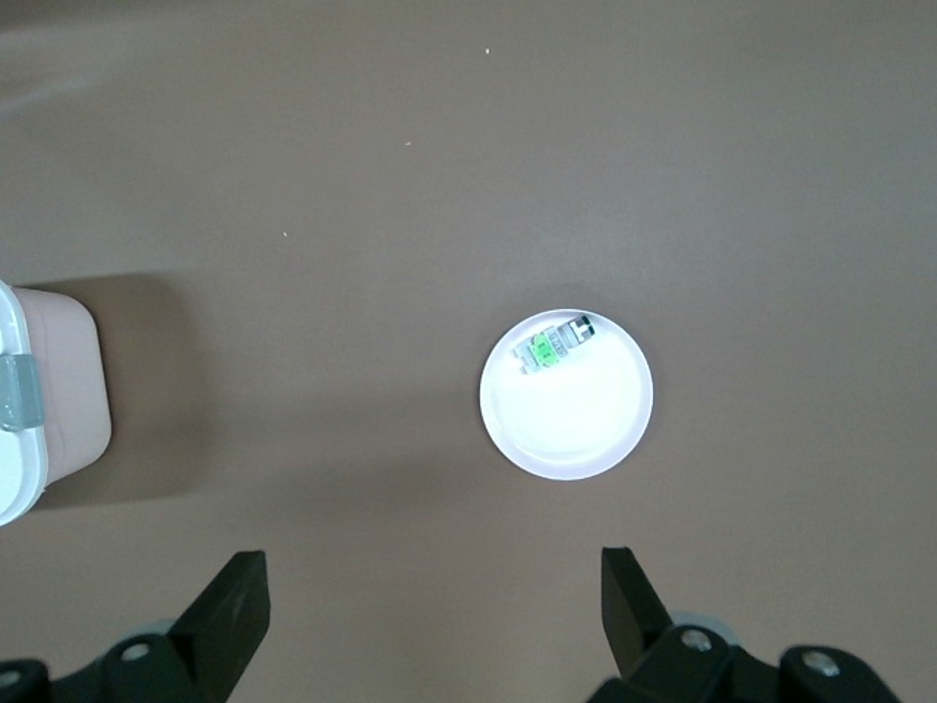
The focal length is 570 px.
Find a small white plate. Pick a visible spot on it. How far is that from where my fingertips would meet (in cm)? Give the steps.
Where the fingertips would meet: at (434, 560), depth ≈ 16.4 cm
Small white plate: at (567, 421), depth ≈ 62.3 cm
Forward = object depth - fingertip depth = 62.3 - 16.4 = 45.9 cm
Right of the fingertips ≈ 11.6 cm
Down from the fingertips ≈ 1.4 cm
Distance = √(forward² + right² + down²) = √(45.9² + 11.6² + 1.4²) = 47.4 cm
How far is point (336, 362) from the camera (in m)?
0.631
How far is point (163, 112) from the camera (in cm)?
61.9
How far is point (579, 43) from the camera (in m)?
0.597
